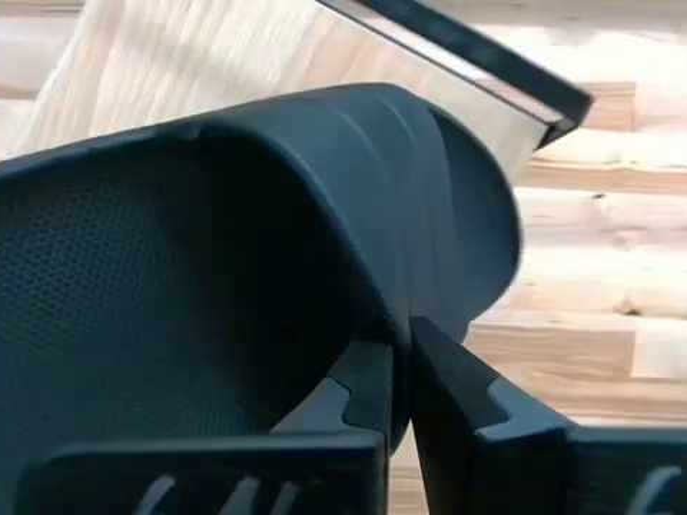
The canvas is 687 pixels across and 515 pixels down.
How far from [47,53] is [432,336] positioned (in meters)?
0.378

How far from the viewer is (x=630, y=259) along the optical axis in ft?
1.098

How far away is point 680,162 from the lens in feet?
1.082

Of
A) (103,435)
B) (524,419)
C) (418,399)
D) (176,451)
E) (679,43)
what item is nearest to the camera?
(176,451)

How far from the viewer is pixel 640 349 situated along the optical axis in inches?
13.32

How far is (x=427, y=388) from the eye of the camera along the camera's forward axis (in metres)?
0.080

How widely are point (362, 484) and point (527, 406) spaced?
0.125 ft

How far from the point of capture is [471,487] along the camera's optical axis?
0.059 meters

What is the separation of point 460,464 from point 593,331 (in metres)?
0.325

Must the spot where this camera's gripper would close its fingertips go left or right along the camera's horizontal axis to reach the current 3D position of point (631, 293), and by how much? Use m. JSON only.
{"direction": "right", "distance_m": 0.200}

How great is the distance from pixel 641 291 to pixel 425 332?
31.6cm

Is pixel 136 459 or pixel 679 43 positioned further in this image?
pixel 679 43

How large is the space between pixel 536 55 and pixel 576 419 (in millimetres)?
272

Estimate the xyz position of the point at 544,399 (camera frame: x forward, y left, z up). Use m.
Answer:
(0.343, -0.151, -0.107)

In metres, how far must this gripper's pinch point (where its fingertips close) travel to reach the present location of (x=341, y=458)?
0.076

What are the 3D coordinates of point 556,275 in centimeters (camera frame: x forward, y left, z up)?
(33.6, -15.6, -1.3)

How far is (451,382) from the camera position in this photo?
7.2 centimetres

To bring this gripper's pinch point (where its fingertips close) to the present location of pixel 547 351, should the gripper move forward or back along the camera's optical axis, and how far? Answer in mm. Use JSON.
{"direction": "forward", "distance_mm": 231}

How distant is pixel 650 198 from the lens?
1.088 ft

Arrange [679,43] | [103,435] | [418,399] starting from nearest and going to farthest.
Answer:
[418,399]
[103,435]
[679,43]

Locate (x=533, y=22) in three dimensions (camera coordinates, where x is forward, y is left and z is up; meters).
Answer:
(0.330, -0.138, 0.171)

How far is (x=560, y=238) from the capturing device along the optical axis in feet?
1.098

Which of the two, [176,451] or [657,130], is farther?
[657,130]

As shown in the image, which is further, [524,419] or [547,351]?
[547,351]

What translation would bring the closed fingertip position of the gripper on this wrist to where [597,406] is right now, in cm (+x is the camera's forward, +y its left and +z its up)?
(23.3, -17.8, -9.4)

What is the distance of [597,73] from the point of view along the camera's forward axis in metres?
0.329
